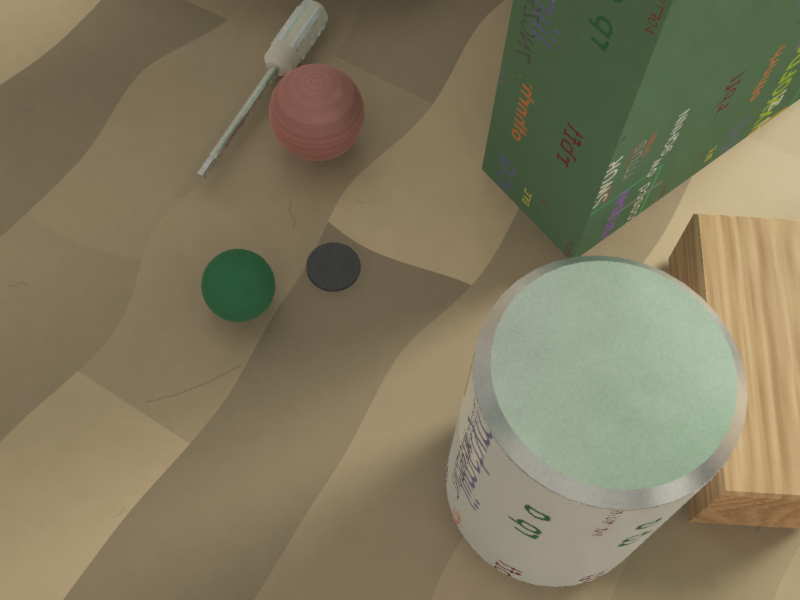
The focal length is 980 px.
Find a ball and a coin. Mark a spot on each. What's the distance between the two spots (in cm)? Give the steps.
Ball: at (317, 112), depth ≈ 38.9 cm
Coin: at (333, 267), depth ≈ 39.6 cm
Offset across the image ≈ 6.2 cm
Depth offset = 39.6 - 38.9 = 0.7 cm
Straight-line distance = √(offset across the image² + depth offset²) = √(6.2² + 0.7²) = 6.2 cm
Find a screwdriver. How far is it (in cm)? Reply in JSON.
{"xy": [277, 64], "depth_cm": 43.0}
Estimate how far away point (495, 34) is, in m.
0.46
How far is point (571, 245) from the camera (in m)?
0.39
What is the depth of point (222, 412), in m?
0.37
